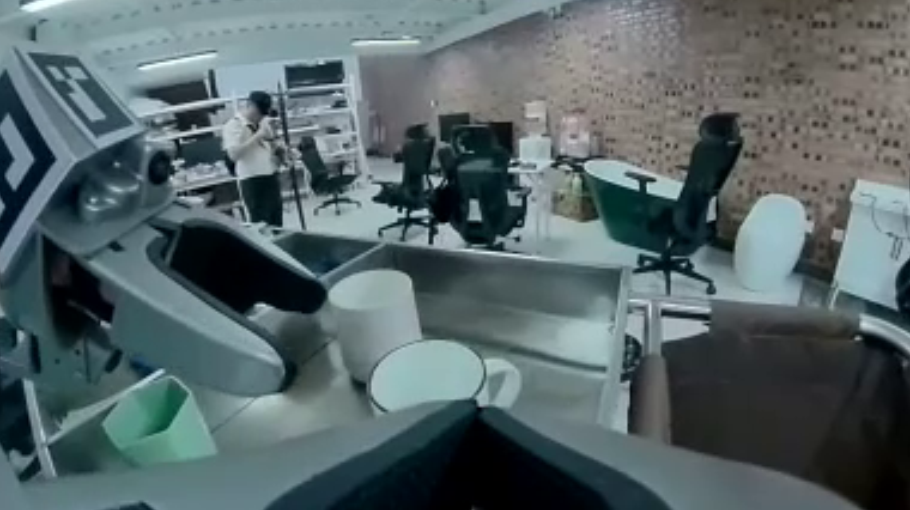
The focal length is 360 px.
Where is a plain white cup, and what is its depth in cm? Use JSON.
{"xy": [367, 322], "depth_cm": 32.2}
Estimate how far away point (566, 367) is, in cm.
39.5
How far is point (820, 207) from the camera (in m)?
2.170
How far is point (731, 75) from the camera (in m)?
2.518
